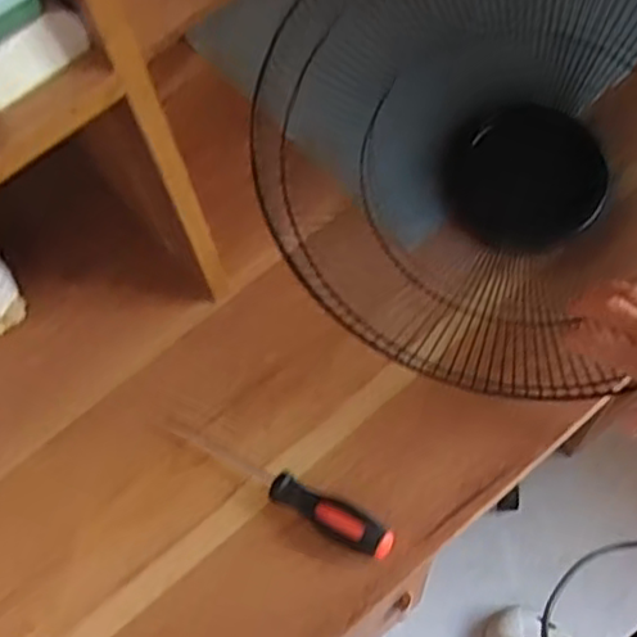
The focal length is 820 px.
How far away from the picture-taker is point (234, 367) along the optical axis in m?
0.703

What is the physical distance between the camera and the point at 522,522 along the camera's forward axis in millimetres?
1291

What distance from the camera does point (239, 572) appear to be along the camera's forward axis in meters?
0.596

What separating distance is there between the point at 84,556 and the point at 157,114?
0.319m

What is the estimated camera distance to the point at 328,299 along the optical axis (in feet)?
2.128

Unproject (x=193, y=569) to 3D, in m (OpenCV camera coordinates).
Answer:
(-0.093, 0.189, 0.598)

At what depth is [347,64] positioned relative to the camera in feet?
2.543

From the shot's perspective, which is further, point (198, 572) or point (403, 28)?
point (403, 28)

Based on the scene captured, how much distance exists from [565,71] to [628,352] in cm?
32.5

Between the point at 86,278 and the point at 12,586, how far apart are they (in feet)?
0.849

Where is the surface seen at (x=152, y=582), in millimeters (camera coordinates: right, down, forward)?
(-125, 199, 602)

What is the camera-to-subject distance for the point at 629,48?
0.762 meters

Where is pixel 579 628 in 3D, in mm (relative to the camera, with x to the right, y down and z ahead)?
(399, 473, 1157)

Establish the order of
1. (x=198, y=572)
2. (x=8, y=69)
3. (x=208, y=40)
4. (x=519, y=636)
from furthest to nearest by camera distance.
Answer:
(x=519, y=636)
(x=208, y=40)
(x=198, y=572)
(x=8, y=69)

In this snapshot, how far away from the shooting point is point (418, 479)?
24.19 inches

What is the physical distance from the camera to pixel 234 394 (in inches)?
27.61

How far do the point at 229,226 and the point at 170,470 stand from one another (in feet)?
0.719

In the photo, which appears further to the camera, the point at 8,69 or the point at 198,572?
the point at 198,572

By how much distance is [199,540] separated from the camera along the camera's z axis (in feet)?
1.984

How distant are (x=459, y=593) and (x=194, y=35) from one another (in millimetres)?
832

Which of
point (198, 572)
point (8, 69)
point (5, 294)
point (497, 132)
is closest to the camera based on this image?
point (8, 69)

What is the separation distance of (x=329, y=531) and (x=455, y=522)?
0.316ft
